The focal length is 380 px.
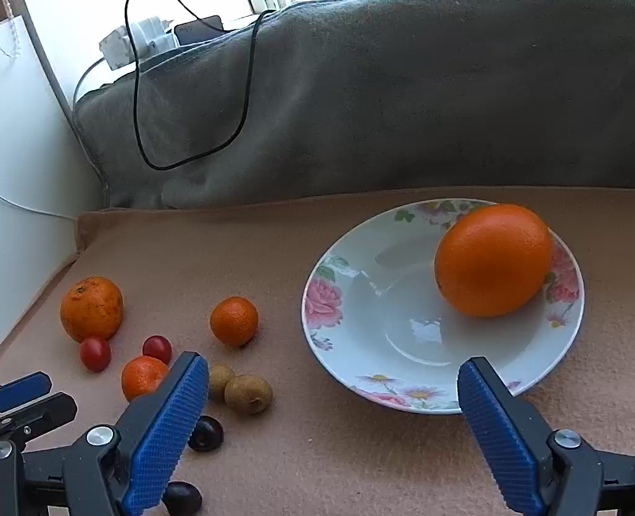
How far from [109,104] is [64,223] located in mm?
196

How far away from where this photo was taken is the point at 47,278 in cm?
45.5

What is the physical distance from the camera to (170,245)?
0.43m

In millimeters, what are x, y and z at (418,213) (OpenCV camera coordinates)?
(79, -35, 289)

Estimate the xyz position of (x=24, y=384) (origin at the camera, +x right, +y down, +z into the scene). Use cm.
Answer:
(-22.4, 9.5, 21.4)

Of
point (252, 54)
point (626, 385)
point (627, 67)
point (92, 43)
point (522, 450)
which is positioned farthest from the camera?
point (92, 43)

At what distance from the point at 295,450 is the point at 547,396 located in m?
0.14

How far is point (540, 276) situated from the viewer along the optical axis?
0.20m

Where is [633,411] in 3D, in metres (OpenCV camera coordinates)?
(0.169, 0.083, 0.139)

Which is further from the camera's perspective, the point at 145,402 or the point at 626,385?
the point at 626,385

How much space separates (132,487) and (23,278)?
517mm

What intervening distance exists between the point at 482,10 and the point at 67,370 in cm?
47.7

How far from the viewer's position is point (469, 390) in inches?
3.91

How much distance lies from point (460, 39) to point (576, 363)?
0.23 meters

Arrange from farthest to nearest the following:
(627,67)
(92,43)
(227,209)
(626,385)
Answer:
(92,43), (227,209), (627,67), (626,385)

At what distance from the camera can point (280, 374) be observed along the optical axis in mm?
245

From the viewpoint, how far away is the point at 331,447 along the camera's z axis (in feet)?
0.64

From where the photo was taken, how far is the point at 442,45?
0.773ft

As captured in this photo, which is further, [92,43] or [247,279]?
[92,43]

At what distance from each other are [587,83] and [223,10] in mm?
928

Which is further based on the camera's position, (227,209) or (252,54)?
(227,209)

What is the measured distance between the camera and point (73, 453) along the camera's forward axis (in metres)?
0.06

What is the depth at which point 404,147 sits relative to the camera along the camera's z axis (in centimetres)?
30.3
